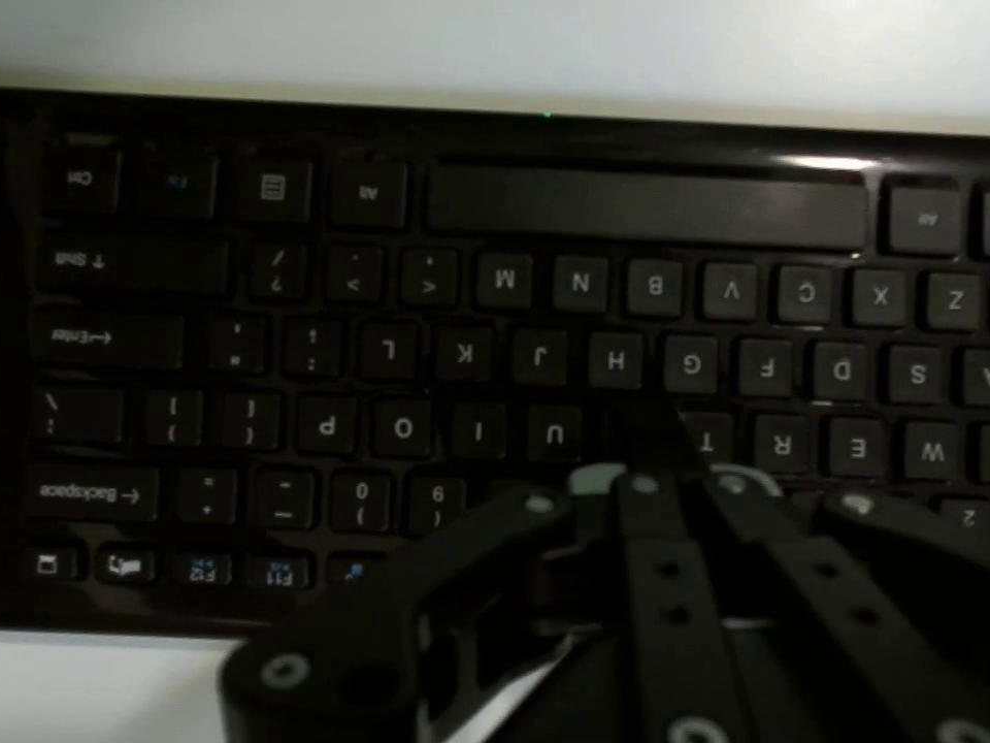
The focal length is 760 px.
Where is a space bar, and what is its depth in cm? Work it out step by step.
Pixel: (484, 199)
Edge pixels: (428, 197), (866, 218)
Apparent span = √((866 - 428)² + (218 - 197)²) = 439 px
True span ≈ 10.9 cm
Depth = focal length · true span / apparent span = 760 · 10.9 / 439 = 18.9 cm
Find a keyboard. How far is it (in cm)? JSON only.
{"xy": [232, 323], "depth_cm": 18.8}
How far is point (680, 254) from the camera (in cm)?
19.1
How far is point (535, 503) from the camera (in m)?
0.120
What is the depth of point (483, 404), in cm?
18.7
